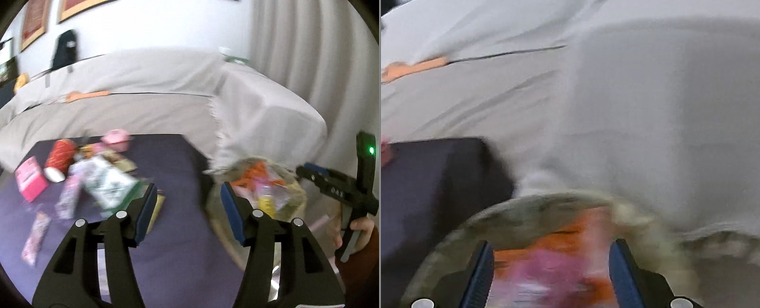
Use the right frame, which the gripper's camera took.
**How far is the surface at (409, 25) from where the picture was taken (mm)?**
The depth is 998 mm.

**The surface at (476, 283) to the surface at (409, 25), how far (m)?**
About 1.215 m.

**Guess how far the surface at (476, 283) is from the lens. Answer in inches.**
Around 3.4 in.

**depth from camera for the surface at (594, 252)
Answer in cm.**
It's roughly 21.4 cm from the lens.

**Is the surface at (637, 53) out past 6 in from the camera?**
Yes.

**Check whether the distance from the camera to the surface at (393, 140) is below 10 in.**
No.

